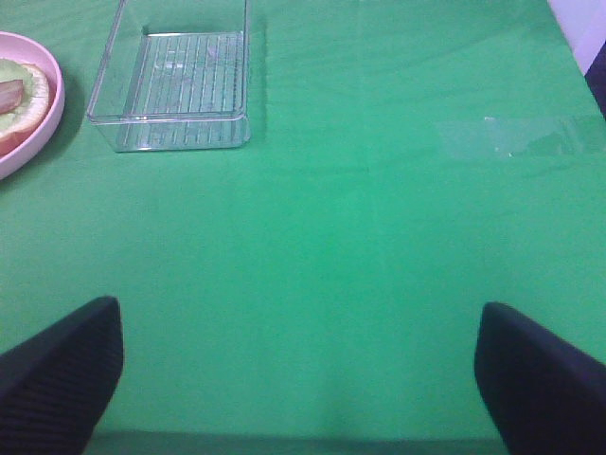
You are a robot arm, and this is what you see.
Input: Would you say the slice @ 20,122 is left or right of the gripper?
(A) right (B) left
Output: B
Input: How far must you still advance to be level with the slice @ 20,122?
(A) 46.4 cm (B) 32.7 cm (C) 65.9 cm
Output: B
